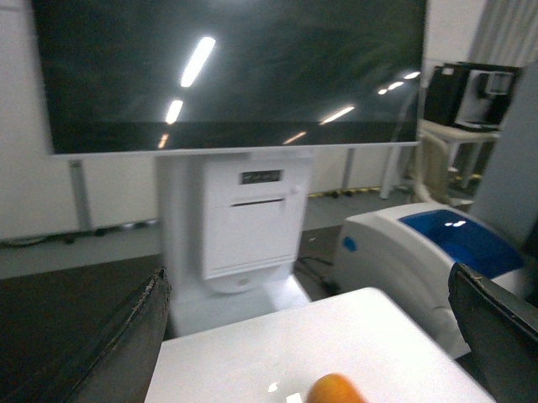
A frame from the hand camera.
Question: the move, not forward, that aims the claw at the mango near (x=336, y=389)? Use centimeters. No need to be exact. Tell me briefly.
Answer: Move the gripper 4 cm right and 21 cm down.

Question: From the fingertips, how far forward (along the gripper axis) is the mango near (x=336, y=389)? Use centimeters. No need to be exact. Tell me briefly.
Answer: 10 cm or so.

